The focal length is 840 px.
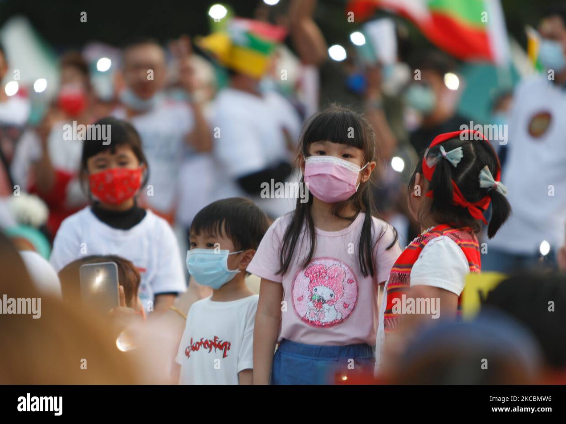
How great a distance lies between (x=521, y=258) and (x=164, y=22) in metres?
5.39

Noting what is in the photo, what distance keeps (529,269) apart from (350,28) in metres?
8.82

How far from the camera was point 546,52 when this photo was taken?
615cm

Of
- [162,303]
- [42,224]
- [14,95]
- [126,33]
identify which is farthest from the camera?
[126,33]

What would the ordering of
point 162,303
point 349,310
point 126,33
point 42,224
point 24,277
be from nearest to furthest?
point 24,277, point 349,310, point 162,303, point 42,224, point 126,33

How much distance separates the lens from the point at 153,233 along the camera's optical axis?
14.1 ft

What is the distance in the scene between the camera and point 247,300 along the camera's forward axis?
337cm

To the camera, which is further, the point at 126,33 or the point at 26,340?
the point at 126,33

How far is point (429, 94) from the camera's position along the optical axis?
7450mm

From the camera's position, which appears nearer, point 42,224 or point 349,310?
point 349,310

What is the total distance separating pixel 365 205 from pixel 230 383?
0.87 meters

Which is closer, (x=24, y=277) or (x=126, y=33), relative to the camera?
(x=24, y=277)

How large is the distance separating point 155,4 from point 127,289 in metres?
6.44

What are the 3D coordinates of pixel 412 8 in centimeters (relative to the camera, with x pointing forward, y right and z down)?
(941, 144, -228)

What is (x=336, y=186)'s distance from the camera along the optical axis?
318cm

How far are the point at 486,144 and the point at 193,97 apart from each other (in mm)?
3623

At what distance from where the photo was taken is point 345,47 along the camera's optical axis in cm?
772

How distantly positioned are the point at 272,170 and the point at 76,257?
84.0 inches

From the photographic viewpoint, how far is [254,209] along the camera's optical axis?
3.50 m

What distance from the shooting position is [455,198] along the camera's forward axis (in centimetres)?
307

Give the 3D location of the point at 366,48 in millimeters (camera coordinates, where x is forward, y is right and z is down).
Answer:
(7490, 744, -1452)

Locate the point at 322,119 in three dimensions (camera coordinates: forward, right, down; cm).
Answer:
(324, 15, -36)

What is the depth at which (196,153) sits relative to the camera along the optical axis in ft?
20.9
